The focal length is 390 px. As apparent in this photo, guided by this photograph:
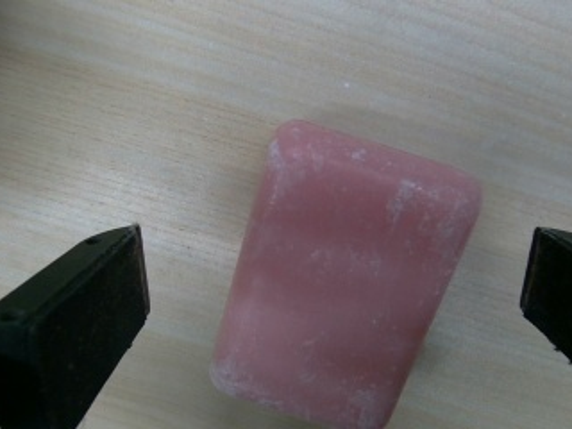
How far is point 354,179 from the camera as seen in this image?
8.8 cm

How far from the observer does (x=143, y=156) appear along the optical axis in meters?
0.122

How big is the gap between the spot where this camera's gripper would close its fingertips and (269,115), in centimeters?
4.0

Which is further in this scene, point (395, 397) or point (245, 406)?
point (245, 406)

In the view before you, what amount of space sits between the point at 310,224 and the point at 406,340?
0.038 m

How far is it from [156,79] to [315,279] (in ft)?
0.246

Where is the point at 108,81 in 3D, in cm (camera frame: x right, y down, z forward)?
(-5.3, -4.0, 11.7)

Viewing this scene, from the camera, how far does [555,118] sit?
10.6cm

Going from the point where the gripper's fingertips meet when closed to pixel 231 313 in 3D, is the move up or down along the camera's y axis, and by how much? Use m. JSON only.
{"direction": "down", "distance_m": 0.020}

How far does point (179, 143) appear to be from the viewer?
12.0cm

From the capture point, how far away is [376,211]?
8.9 cm

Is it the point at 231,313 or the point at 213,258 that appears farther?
the point at 213,258

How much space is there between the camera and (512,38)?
0.336 feet

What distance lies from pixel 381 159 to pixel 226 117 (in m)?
0.051

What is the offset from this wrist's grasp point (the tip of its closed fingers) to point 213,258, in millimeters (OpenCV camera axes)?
(-36, 8, 16)

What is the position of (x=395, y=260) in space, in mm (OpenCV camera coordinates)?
(26, 11, 91)

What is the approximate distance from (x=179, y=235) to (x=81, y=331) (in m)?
0.062

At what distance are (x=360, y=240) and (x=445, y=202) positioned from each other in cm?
2.1

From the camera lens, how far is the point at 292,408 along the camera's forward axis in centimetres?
10.4

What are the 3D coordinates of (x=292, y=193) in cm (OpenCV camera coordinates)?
(0.2, -0.5, 9.0)

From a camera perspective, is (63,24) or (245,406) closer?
(63,24)

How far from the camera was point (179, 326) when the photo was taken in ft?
0.443

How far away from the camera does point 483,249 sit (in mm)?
117

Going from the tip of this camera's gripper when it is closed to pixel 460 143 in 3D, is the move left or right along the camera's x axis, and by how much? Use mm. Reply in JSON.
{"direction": "right", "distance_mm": 38}
